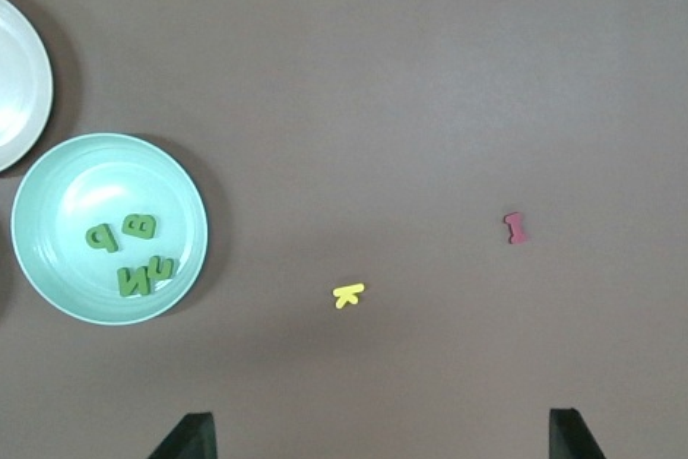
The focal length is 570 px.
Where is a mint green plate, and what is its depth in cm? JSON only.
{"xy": [104, 192], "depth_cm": 58.9}
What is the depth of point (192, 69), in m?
0.586
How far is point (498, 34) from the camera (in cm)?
59.4
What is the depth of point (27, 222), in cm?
57.3
